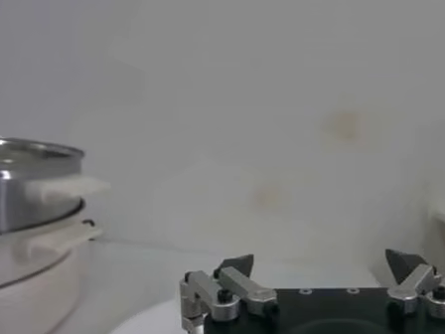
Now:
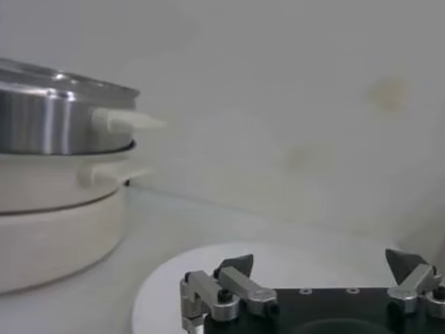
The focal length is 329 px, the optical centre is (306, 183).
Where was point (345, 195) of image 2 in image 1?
[313, 225]
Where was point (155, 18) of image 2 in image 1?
[108, 71]
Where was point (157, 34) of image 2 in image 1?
[111, 86]
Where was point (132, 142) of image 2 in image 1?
[81, 203]
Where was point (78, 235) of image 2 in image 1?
[23, 310]
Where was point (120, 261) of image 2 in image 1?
[76, 328]
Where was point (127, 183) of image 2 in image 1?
[93, 236]
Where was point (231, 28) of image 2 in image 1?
[184, 74]
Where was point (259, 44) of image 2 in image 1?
[213, 87]
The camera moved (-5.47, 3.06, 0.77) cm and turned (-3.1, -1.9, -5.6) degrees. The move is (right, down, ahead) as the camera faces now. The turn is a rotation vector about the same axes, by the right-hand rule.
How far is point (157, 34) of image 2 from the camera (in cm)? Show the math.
Match in image 1: (111, 86)
Lens distortion: small
Without the rotation = (111, 86) rotated by (3.1, 1.9, 5.6) degrees = (133, 50)
Disparity in x = 133 - 157 = -24 px
Pixels from centre = 133 - 306 = -173 px
Depth = (focal length · move right - pixels from centre · move ahead) / disparity = (329 · (-5.47) - (-173) · 0.77) / (-24) = (-1799.63 - (-133.21)) / (-24) = -1666.42 / (-24) = 69.4 cm
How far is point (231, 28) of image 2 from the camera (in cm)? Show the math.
Match in image 1: (184, 74)
Lens distortion: small
Without the rotation = (184, 74) rotated by (3.1, 1.9, 5.6) degrees = (206, 44)
Disparity in x = 206 - 231 = -25 px
Pixels from centre = 206 - 306 = -100 px
Depth = (focal length · move right - pixels from centre · move ahead) / disparity = (329 · (-5.47) - (-100) · 0.77) / (-25) = (-1799.63 - (-77)) / (-25) = -1722.63 / (-25) = 68.9 cm
